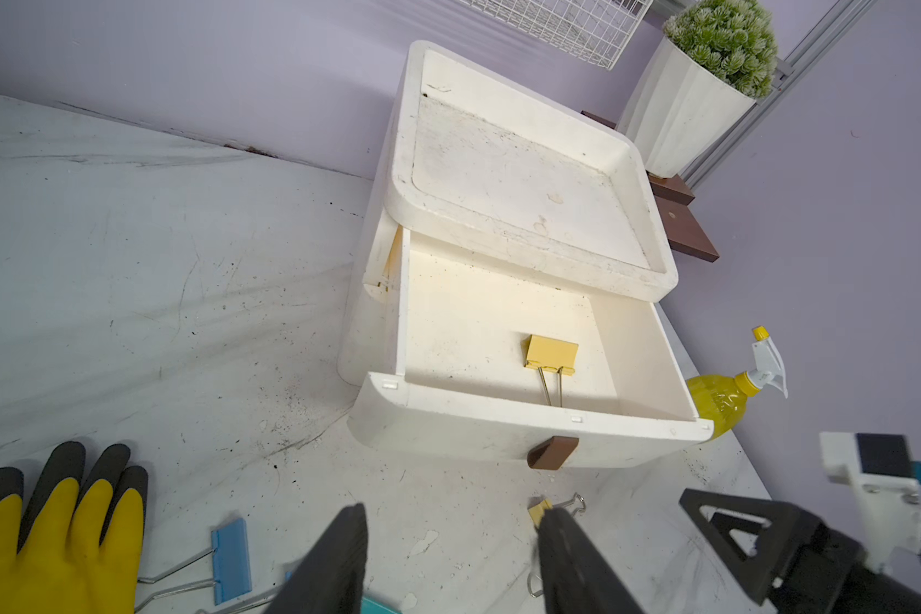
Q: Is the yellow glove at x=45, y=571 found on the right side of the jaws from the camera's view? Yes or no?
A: No.
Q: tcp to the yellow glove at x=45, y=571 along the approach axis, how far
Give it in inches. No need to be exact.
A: Estimated 3 inches.
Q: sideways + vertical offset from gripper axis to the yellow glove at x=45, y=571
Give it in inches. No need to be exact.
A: You'd move 11 inches to the left and 7 inches down.
